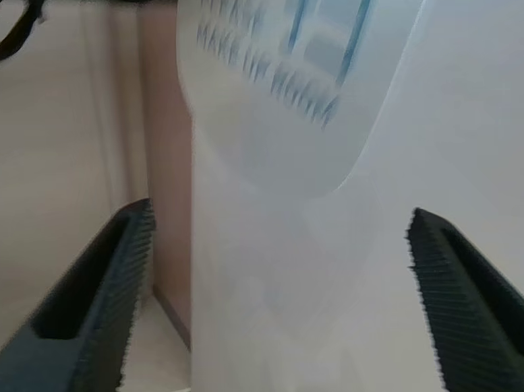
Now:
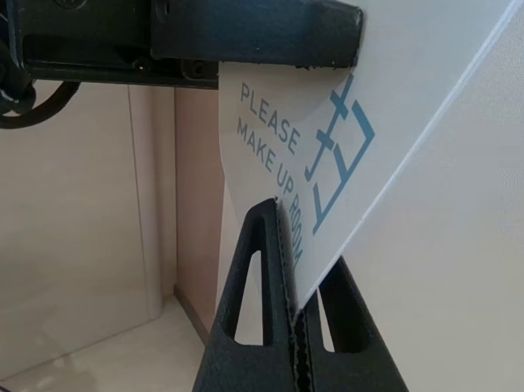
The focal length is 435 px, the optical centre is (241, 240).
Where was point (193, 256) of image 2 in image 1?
[169, 255]
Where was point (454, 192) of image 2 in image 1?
[409, 187]
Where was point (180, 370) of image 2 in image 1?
[162, 370]
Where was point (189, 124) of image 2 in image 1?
[158, 123]
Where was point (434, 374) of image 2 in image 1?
[400, 365]
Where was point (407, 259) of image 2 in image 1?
[369, 254]
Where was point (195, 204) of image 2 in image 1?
[168, 203]
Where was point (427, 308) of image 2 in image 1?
[390, 301]
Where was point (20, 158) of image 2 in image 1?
out of view
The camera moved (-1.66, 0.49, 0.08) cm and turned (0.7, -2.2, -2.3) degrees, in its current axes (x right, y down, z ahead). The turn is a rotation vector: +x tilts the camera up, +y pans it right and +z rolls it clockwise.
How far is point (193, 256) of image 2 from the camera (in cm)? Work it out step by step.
In image 1: (169, 255)
Lens distortion: small
Without the rotation = (169, 255) rotated by (-0.7, 2.2, 2.3) degrees = (185, 258)
Disparity in x = 185 − 193 = -8 px, too small to triangulate
Depth by eye ≈ 102.6 cm
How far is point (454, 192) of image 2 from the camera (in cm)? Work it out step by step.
In image 1: (409, 187)
Lens distortion: small
Without the rotation = (409, 187) rotated by (-0.7, 2.2, 2.3) degrees = (430, 199)
Disparity in x = 430 − 454 = -24 px
Pixels from centre = 430 − 241 = 189 px
Depth = (focal length × move right − pixels from centre × move ahead) ÷ disparity = (435 × (-1.66) − 189 × 0.08) ÷ (-24) = (-722.1 − 15.12) ÷ (-24) = -737.22 ÷ (-24) = 30.7 cm
